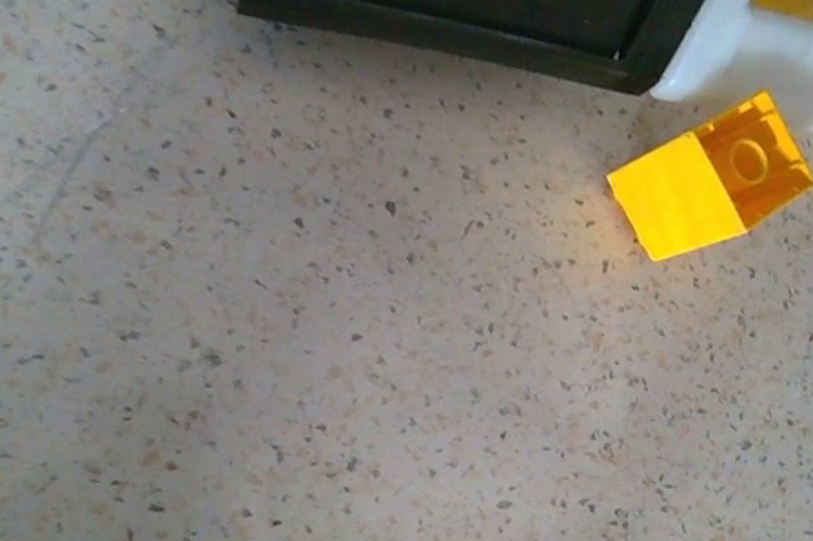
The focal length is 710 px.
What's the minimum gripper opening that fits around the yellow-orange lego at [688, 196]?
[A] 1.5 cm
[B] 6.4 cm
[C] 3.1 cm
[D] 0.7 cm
C
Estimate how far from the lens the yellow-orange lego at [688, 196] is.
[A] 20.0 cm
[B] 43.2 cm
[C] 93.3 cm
A
